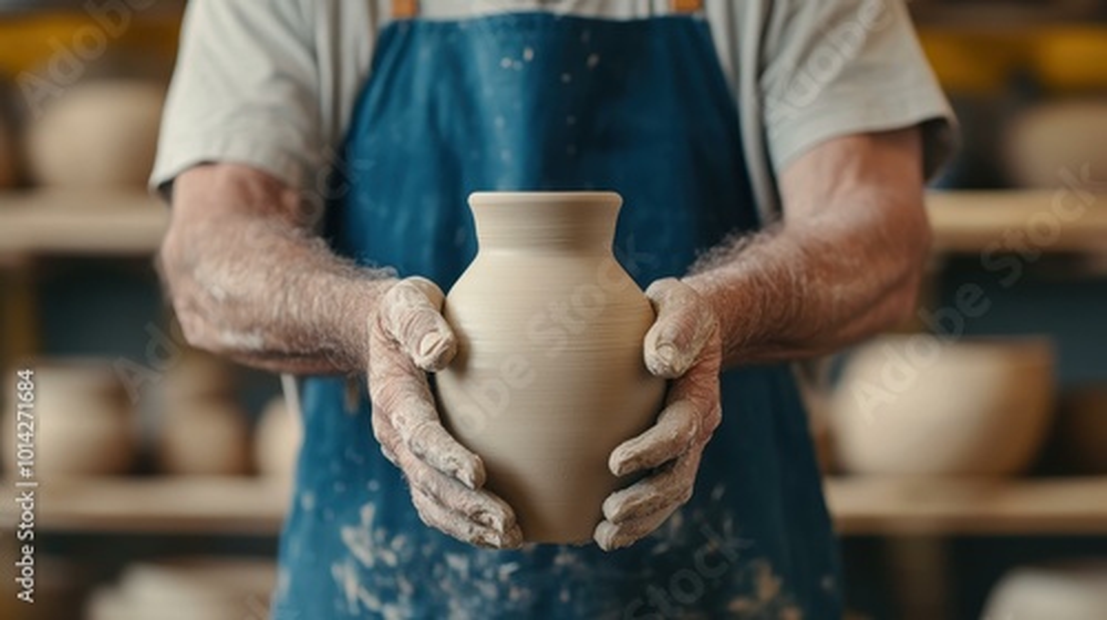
(1) What's the depth to the ceramic bowl on shelf at 944,406, in m? Tell me briefly.
Solution: 2.9 metres from the camera.
